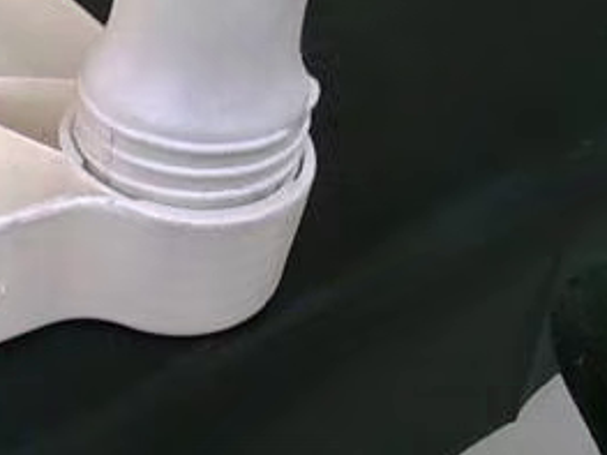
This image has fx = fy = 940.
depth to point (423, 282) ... 264 mm.
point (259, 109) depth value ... 199 mm.
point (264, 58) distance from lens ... 193 mm.
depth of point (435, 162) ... 295 mm.
